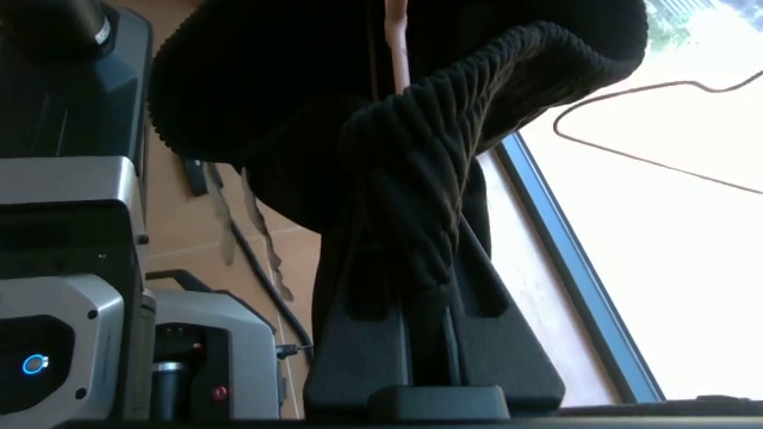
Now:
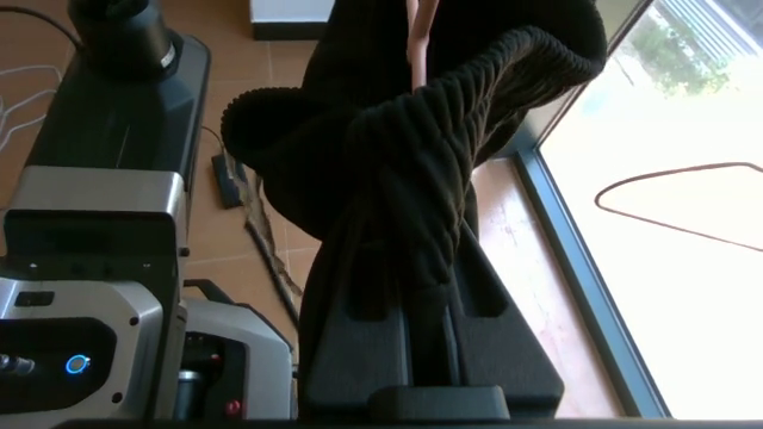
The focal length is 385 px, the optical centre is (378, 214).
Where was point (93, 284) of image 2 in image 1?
[43, 280]
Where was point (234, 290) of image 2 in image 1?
[212, 278]
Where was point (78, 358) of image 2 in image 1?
[34, 357]
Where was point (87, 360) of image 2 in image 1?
[45, 359]
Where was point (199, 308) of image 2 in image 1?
[176, 298]
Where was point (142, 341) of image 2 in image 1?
[103, 335]
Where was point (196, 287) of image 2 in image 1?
[170, 278]
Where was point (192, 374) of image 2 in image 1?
[175, 365]
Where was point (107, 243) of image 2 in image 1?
[56, 237]
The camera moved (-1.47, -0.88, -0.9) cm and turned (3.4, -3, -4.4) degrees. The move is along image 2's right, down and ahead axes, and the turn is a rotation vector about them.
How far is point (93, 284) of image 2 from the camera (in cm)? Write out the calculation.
Same point in image 1: (43, 280)
Lens distortion: small
Corrected for the turn = (43, 280) rotated by (-3.4, 3, 4.4) degrees = (69, 276)
Parallax in x = 69 − 93 = -24 px
Pixels from centre = 69 − 378 = -309 px
Depth = (focal length × move right − pixels from centre × move ahead) ÷ parallax = (385 × (-1.47) − (-309) × (-0.9)) ÷ (-24) = (-565.95 − 278.1) ÷ (-24) = -844.05 ÷ (-24) = 35.2 cm
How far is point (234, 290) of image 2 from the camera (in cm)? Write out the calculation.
Same point in image 1: (212, 278)
Lens distortion: small
Corrected for the turn = (212, 278) rotated by (-3.4, 3, 4.4) degrees = (229, 288)
Parallax in x = 229 − 234 = -5 px, too small to triangulate
Depth by eye ≈ 122.1 cm
